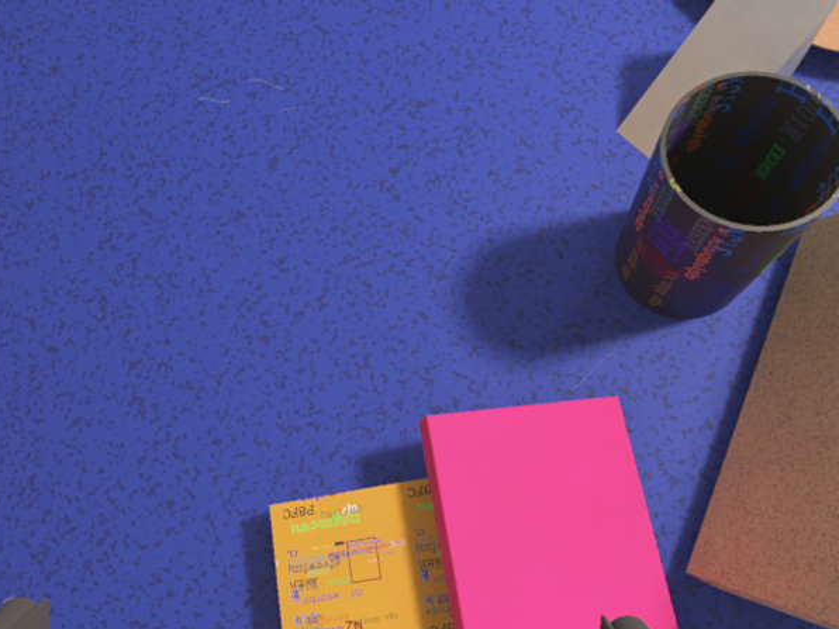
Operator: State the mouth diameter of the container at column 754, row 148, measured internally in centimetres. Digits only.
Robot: 5.8
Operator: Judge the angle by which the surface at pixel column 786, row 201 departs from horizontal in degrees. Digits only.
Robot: 90
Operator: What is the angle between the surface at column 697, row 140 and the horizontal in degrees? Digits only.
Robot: 90
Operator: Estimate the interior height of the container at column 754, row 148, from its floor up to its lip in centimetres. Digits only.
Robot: 9.4
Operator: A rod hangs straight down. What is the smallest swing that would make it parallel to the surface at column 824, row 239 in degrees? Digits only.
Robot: 28
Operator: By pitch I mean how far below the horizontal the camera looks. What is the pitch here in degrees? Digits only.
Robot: 71
